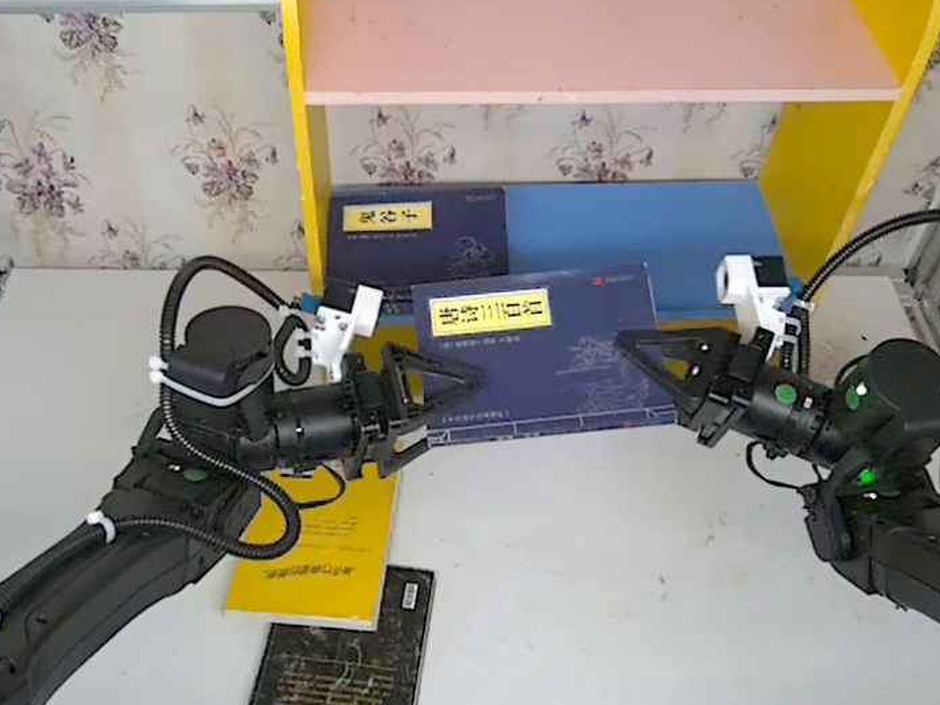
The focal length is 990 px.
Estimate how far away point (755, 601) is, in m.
0.972
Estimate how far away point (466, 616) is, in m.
0.943
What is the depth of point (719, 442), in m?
0.759
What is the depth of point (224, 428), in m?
0.654
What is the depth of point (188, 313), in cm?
66.1
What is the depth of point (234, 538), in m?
0.654
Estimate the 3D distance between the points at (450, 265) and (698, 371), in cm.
35.4
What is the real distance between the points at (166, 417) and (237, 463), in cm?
5.5
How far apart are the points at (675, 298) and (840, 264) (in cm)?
12.4
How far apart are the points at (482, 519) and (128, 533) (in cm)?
48.7
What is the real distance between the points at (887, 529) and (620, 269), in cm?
26.6
